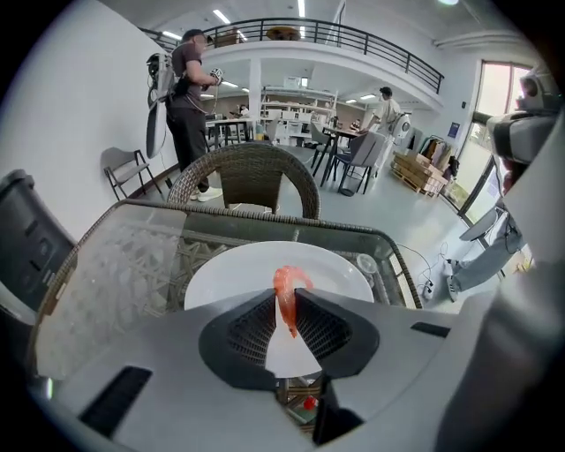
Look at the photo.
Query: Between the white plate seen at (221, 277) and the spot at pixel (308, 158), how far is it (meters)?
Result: 3.052
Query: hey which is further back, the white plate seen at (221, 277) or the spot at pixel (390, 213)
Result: spot at pixel (390, 213)
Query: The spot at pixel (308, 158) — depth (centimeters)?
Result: 269.9
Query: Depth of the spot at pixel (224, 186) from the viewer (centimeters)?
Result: 55.8
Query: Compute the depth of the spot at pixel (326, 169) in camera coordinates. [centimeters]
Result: 158.4
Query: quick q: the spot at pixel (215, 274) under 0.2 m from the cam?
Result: yes
